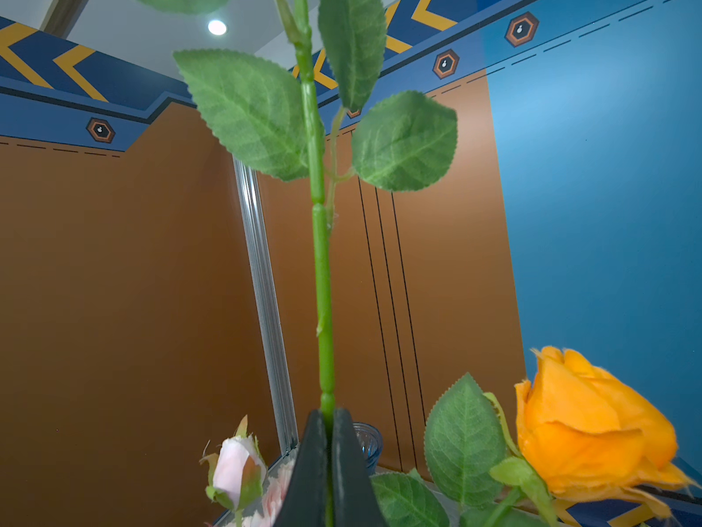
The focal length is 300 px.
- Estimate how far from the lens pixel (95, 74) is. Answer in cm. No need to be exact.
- 54 centimeters
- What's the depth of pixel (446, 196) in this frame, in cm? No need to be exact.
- 60 centimeters
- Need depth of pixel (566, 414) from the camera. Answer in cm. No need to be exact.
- 14 centimeters
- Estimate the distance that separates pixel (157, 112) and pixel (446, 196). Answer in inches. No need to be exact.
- 26 inches
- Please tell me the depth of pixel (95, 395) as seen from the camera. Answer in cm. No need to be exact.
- 51 centimeters
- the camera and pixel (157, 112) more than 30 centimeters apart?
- yes
